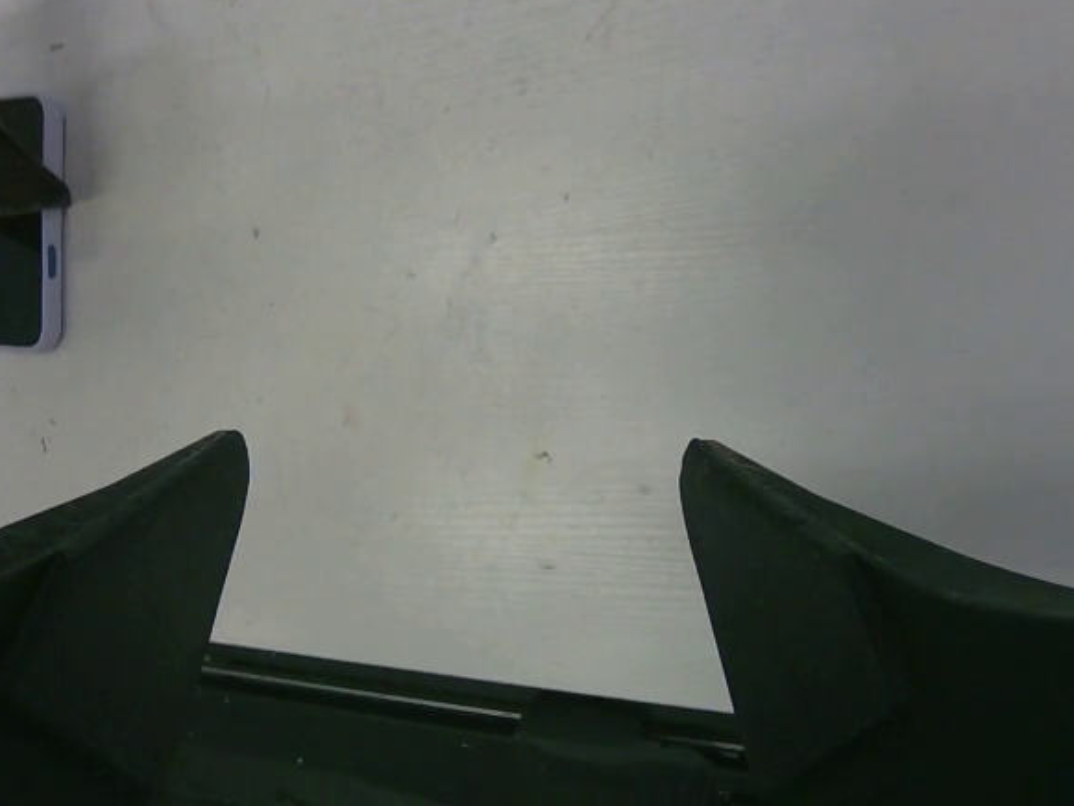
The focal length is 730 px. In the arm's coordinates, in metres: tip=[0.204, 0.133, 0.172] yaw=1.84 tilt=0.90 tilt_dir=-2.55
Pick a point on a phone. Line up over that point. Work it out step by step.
Phone: pixel (12, 252)
Going straight down, the gripper lands at: (622, 392)
Error right in the picture ≈ -0.355 m
Error up in the picture ≈ 0.074 m
Picture right, in the arm's axes = (cos(yaw), sin(yaw)) = (cos(1.84), sin(1.84)) = (-0.266, 0.964)
Picture up, in the arm's axes = (-sin(yaw), cos(yaw)) = (-0.964, -0.266)
Move = error right × picture right + error up × picture up = -0.355 × (-0.266, 0.964) + 0.074 × (-0.964, -0.266) = (0.023, -0.362) m
New position = tip + move = (0.204, 0.133) + (0.023, -0.362) = (0.227, -0.229) m
Length of the move = √(0.023² + (-0.362)²) = 0.363 m
Lined up to begin with (within 0.02 m)? 0.363 ≥ 0.02, so no
